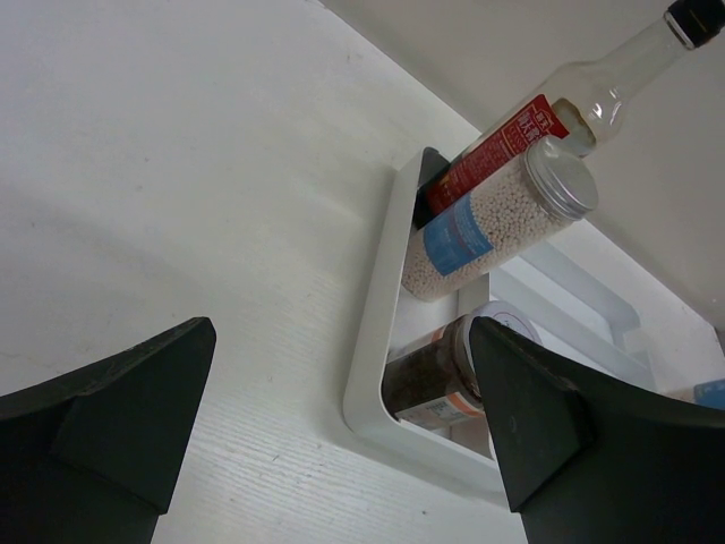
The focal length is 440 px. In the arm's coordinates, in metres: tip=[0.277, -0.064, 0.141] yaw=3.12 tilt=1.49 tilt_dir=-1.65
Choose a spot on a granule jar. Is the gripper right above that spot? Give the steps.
Granule jar: at (542, 192)
Going straight down, the gripper lands at: (209, 418)
Offset right in the image ~ 0.133 m
Offset up in the image ~ 0.124 m
Image right, in the arm's axes = (cos(yaw), sin(yaw)) = (cos(3.12), sin(3.12)) = (-1.000, 0.022)
Image up, in the arm's axes = (-sin(yaw), cos(yaw)) = (-0.022, -1.000)
Move = offset right * image right + offset up * image up = 0.133 * (-1.000, 0.022) + 0.124 * (-0.022, -1.000) = (-0.136, -0.121) m
Goal = tip + move = (0.277, -0.064) + (-0.136, -0.121) = (0.141, -0.185) m
Distance to move = sqrt((-0.136)**2 + (-0.121)**2) = 0.182 m
Lined up (within 0.02 m)? 0.182 >= 0.02, so no
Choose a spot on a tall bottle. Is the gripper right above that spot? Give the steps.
Tall bottle: at (580, 104)
Going straight down, the gripper lands at: (209, 418)
Offset right in the image ~ 0.158 m
Offset up in the image ~ 0.192 m
Image right, in the arm's axes = (cos(yaw), sin(yaw)) = (cos(3.12), sin(3.12)) = (-1.000, 0.022)
Image up, in the arm's axes = (-sin(yaw), cos(yaw)) = (-0.022, -1.000)
Move = offset right * image right + offset up * image up = 0.158 * (-1.000, 0.022) + 0.192 * (-0.022, -1.000) = (-0.162, -0.189) m
Goal = tip + move = (0.277, -0.064) + (-0.162, -0.189) = (0.115, -0.253) m
Distance to move = sqrt((-0.162)**2 + (-0.189)**2) = 0.249 m
Lined up (within 0.02 m)? 0.249 >= 0.02, so no
